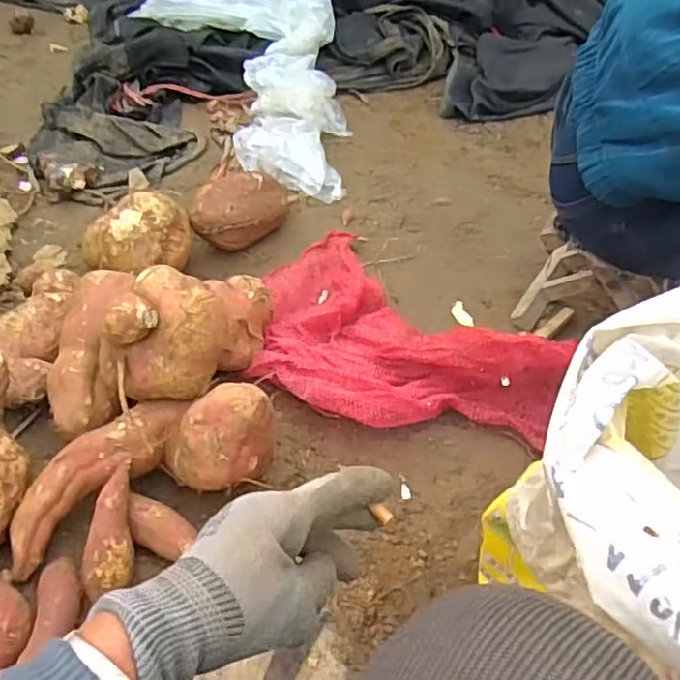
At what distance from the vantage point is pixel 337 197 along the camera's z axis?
1326mm

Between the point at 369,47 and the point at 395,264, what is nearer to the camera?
the point at 395,264

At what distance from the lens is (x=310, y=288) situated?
3.655ft

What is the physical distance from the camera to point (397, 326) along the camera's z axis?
98.6 centimetres

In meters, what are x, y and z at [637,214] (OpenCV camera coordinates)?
(0.330, -0.139, 0.735)

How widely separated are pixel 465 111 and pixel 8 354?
1.14m

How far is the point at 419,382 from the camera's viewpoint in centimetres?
92.8

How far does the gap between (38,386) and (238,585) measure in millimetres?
678

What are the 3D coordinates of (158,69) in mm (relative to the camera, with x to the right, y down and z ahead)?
(-450, -670, 1602)

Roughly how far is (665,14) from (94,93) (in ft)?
4.22

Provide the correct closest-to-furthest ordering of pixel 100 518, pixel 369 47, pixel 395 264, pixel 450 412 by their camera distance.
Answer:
pixel 100 518 < pixel 450 412 < pixel 395 264 < pixel 369 47

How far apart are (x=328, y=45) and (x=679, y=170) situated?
123.1 cm

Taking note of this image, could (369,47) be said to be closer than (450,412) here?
No

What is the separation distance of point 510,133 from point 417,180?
31.5 centimetres

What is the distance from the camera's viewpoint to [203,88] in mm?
1648

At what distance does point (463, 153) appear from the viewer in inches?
57.88

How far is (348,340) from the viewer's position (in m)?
1.01

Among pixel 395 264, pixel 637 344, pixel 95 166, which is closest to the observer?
pixel 637 344

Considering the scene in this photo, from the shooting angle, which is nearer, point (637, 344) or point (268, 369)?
point (637, 344)

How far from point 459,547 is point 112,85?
134.5 cm

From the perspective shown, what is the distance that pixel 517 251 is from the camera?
3.936 ft

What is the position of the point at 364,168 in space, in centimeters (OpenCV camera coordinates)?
(5.2, -37.0, 141.5)

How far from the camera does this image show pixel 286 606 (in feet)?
1.06
